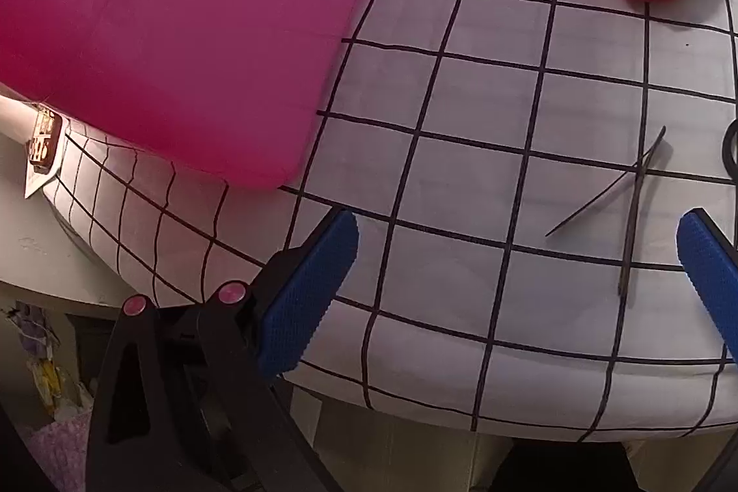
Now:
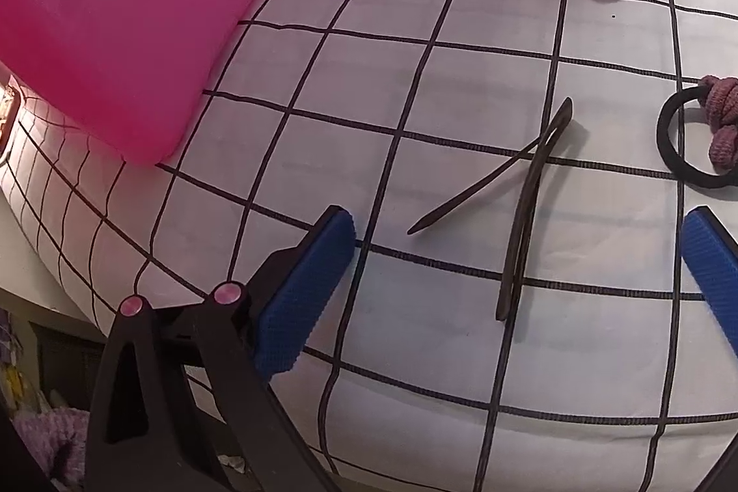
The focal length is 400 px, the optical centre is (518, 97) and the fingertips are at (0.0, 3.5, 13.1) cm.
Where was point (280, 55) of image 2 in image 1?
[394, 77]
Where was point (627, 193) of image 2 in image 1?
[701, 196]
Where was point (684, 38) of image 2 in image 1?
out of view
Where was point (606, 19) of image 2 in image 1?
[681, 48]
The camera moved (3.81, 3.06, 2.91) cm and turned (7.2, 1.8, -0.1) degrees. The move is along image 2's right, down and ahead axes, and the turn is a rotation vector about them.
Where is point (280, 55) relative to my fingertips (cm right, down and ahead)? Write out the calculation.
Same point in image 1: (394, 77)
Lens distortion: too large to triangulate
Depth by eye ≈ 14.7 cm
Right of the camera ≈ -10.1 cm
Down from the camera ≈ -1.8 cm
From the fingertips = (right, down, depth) − fingertips = (-10.1, -1.8, 14.7) − (0.0, 3.5, 13.1) = (-10.1, -5.3, 1.6) cm
Between the fingers? no
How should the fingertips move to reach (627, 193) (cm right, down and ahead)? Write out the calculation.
Same point in image 1: (701, 196)
Lens distortion: too large to triangulate
Depth by eye ≈ 11.8 cm
Right of the camera ≈ 3.4 cm
Down from the camera ≈ 3.0 cm
From the fingertips = (right, down, depth) − fingertips = (3.4, 3.0, 11.8) − (0.0, 3.5, 13.1) = (3.4, -0.5, -1.3) cm
Between the fingers? maybe
